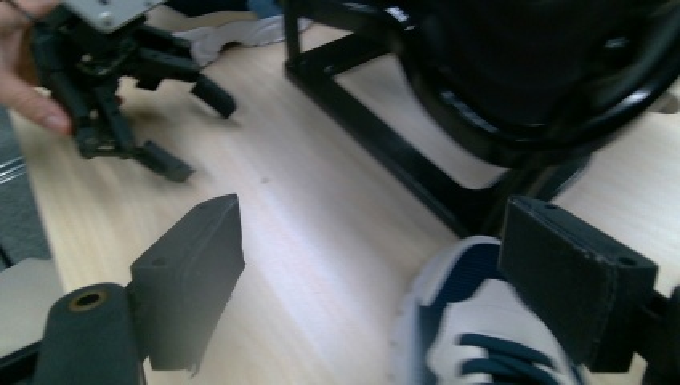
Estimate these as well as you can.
Give me the depth of the spot at [188, 148].
303 millimetres
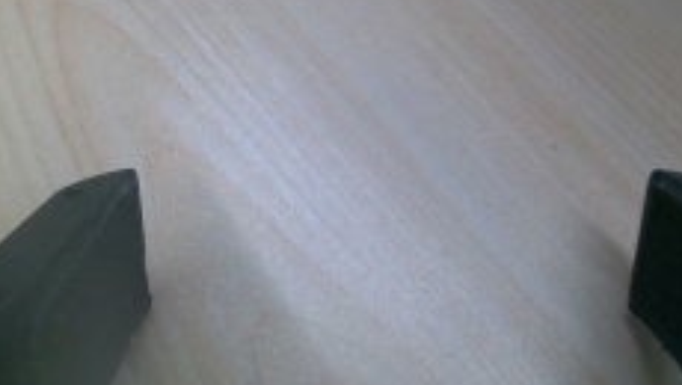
Give me the depth of the spot at [538, 87].
123 millimetres
